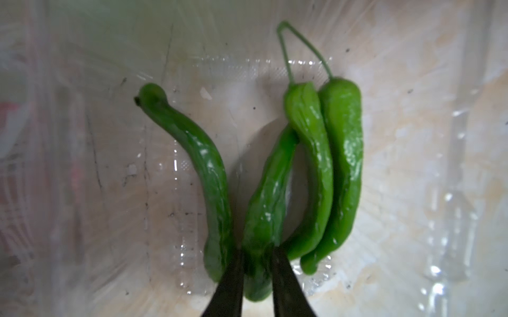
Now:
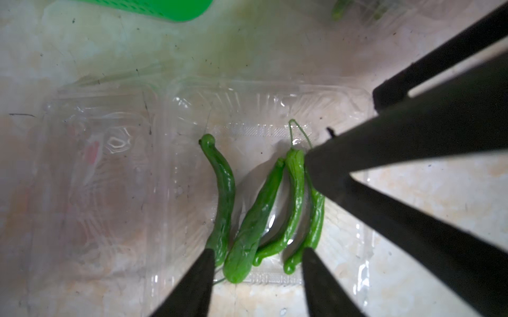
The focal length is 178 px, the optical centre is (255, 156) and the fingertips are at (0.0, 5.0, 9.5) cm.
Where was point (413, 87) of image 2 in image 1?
out of view
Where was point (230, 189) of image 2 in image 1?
[213, 167]
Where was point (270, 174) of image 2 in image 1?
[278, 141]
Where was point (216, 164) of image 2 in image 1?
[180, 133]
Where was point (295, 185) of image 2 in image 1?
[315, 153]
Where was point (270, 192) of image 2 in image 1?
[279, 164]
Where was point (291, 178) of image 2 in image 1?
[304, 144]
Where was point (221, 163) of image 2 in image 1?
[187, 129]
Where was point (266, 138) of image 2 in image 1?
[260, 83]
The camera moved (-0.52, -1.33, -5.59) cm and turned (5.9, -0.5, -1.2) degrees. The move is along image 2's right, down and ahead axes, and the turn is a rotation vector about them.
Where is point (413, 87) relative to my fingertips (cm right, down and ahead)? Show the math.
In image 1: out of view, so can't triangulate
Depth by eye ≈ 8.7 cm
Right of the camera ≈ 7.8 cm
Down from the camera ≈ -3.2 cm
Offset = (right, down, depth) − fingertips = (7.8, -3.2, 8.7) − (0.0, 5.0, 9.5) = (7.8, -8.2, -0.8) cm
If I closed now, would that point be between the fingertips? no
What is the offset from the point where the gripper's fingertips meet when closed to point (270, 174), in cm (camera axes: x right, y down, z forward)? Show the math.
In image 1: (278, 141)
Lens distortion: small, but non-square pixels can throw off triangulation
Depth by eye ≈ 15.4 cm
Right of the camera ≈ 1.3 cm
Down from the camera ≈ 1.4 cm
Offset = (right, down, depth) − fingertips = (1.3, 1.4, 15.4) − (0.0, 5.0, 9.5) = (1.3, -3.6, 5.9) cm
If I closed now, would that point be between the fingertips? no
